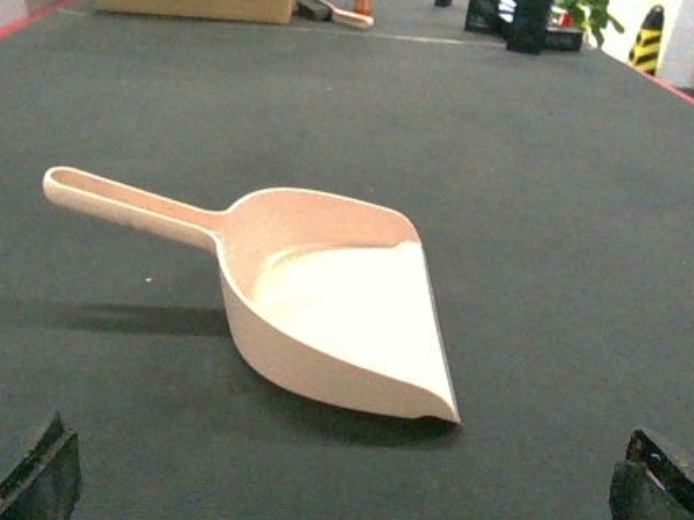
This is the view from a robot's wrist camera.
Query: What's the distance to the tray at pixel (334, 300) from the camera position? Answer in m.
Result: 0.51 meters
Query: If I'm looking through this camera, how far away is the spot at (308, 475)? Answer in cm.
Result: 36 centimeters
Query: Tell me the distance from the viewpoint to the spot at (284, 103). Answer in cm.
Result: 106 centimeters
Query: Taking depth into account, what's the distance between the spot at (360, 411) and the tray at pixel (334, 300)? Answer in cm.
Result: 12 centimeters
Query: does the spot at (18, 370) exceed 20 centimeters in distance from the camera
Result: yep
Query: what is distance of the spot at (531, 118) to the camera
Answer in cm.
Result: 103 centimeters
